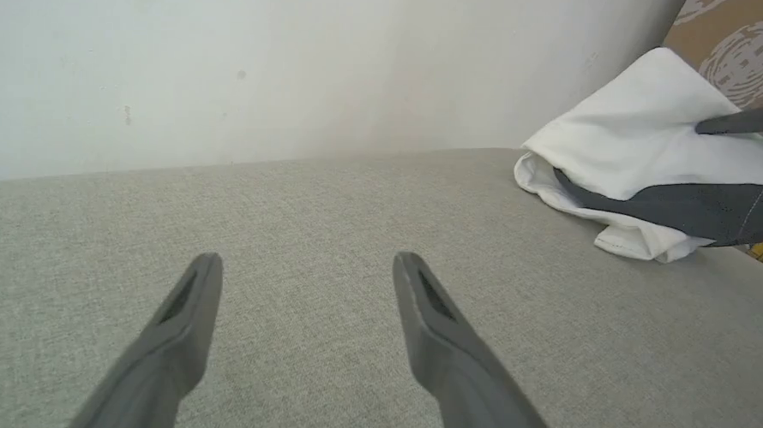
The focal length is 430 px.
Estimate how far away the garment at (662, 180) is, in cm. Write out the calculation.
Actual size ≈ 14.0 cm
Edges: (603, 249), (730, 102)
Size in the image = √((730 - 603)² + (249 - 102)²) = 194 px
Depth = focal length · actual size / size in the image = 430 · 14.0 / 194 = 31.0 cm
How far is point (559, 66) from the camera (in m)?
0.790
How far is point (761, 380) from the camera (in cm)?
23.7
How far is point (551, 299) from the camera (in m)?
0.251
